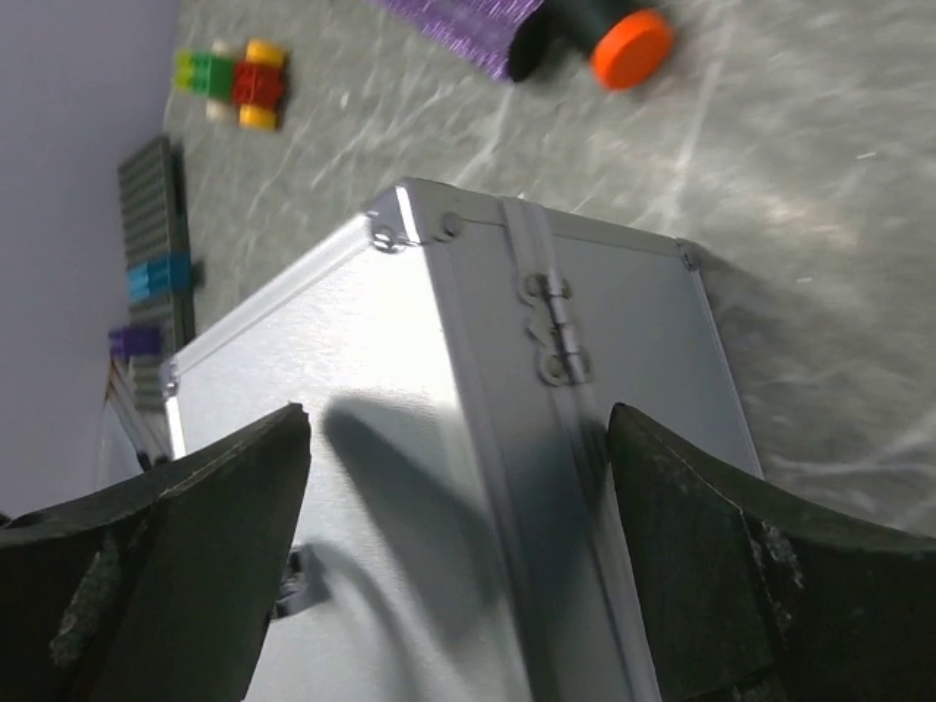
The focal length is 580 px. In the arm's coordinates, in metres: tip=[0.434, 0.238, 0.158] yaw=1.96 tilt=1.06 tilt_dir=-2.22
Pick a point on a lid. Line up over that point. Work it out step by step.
Lid: at (629, 54)
Going straight down, the gripper lands at: (458, 420)
Offset right in the picture ≈ -0.011 m (as if seen from straight overhead; perspective puts the point's pixel right of the landing spot)
Offset up in the picture ≈ 0.136 m
Picture right, in the arm's axes = (cos(yaw), sin(yaw)) = (cos(1.96), sin(1.96)) = (-0.379, 0.925)
Picture up, in the arm's axes = (-sin(yaw), cos(yaw)) = (-0.925, -0.379)
Move = offset right × picture right + offset up × picture up = -0.011 × (-0.379, 0.925) + 0.136 × (-0.925, -0.379) = (-0.122, -0.062) m
Target = tip + move = (0.434, 0.238) + (-0.122, -0.062) = (0.312, 0.176) m
Length of the move = √((-0.122)² + (-0.062)²) = 0.137 m
Lined up to begin with (within 0.02 m)? 0.137 ≥ 0.02, so no
